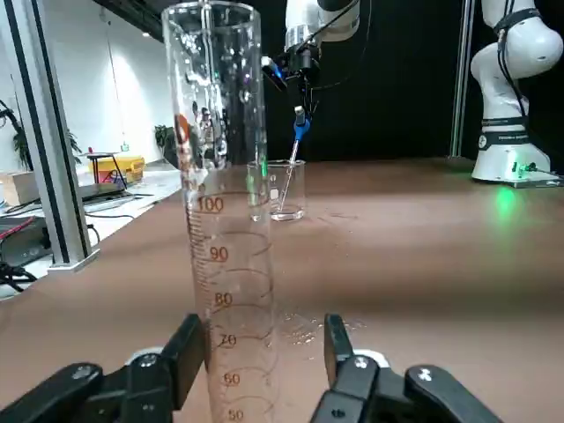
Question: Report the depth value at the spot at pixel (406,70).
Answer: 1.55 meters.

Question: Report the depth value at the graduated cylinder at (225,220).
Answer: 0.12 meters.

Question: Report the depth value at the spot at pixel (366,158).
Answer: 1.67 meters.

